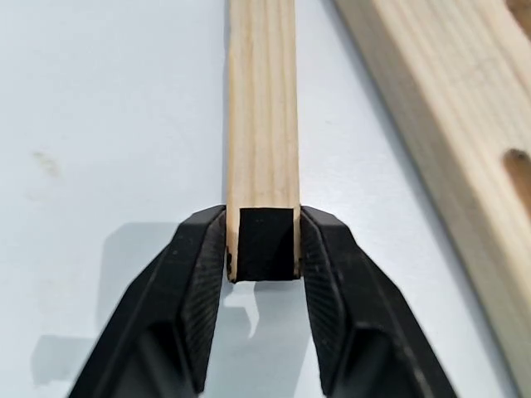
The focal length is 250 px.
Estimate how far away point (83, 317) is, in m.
0.099
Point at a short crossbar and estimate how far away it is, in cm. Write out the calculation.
Pixel: (263, 108)
Edges: (228, 141), (297, 141)
Size in pixels = 297 − 228 = 69 px
True size ≈ 2.7 cm
Distance from the camera = focal length × true size / size in pixels = 250 × 2.7 / 69 = 9.8 cm
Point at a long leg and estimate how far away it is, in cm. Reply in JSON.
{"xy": [448, 148], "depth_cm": 10.0}
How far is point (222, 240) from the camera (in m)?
0.087
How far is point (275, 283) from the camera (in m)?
0.103
